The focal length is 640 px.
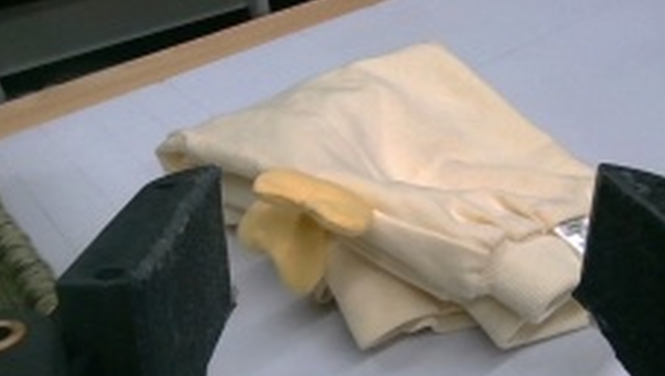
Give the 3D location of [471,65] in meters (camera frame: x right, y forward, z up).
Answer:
(0.099, 0.456, 0.087)

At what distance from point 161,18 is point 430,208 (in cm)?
170.2

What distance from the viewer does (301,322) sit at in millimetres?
264

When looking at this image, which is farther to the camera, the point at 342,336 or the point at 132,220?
the point at 342,336

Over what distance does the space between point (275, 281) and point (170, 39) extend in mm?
1664

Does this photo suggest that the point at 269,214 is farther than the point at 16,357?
Yes

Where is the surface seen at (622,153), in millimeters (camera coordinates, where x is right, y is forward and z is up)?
(164, 349, 20)

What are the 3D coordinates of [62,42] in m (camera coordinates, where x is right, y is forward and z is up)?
(-0.673, 1.683, 0.361)

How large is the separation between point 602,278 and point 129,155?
33.3 centimetres

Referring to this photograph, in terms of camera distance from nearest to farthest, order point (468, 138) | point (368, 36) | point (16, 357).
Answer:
1. point (16, 357)
2. point (468, 138)
3. point (368, 36)

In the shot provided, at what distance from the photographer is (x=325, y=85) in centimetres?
33.5

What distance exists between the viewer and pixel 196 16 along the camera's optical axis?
184.7cm

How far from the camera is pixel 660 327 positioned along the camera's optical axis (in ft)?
0.283

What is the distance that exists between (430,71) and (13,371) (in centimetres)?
31.4

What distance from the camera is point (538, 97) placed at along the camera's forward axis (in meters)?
0.409

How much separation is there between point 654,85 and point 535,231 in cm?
23.7

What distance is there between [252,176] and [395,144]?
75 millimetres

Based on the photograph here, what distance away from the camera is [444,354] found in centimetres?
24.3

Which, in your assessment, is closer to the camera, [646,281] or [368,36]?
[646,281]

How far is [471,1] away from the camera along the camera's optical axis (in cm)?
55.9

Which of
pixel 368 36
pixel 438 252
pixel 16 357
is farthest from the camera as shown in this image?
pixel 368 36

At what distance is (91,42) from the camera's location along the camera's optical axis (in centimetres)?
172.0

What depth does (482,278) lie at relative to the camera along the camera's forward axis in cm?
22.1
